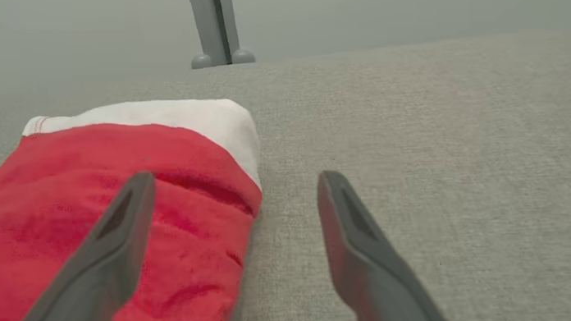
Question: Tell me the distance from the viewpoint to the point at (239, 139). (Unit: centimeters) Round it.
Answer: 18 centimeters

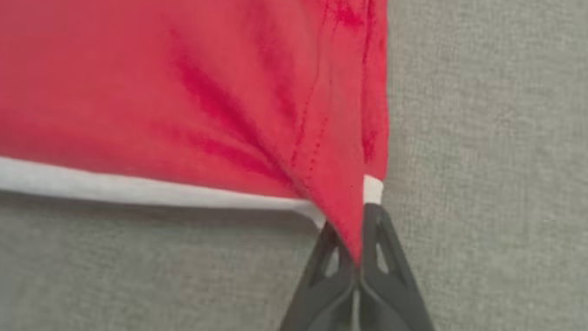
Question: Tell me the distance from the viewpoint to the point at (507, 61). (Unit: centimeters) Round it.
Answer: 15 centimeters

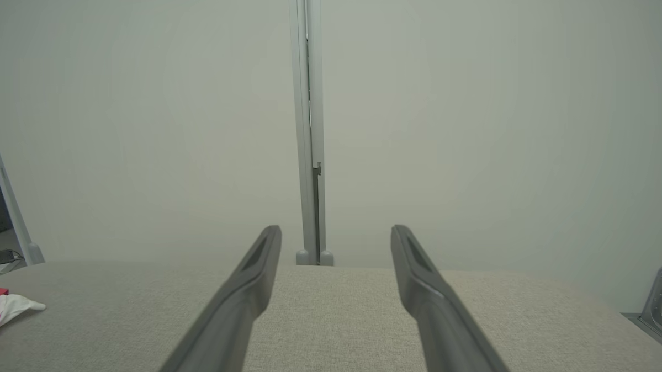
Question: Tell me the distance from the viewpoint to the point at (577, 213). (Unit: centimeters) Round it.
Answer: 67 centimeters

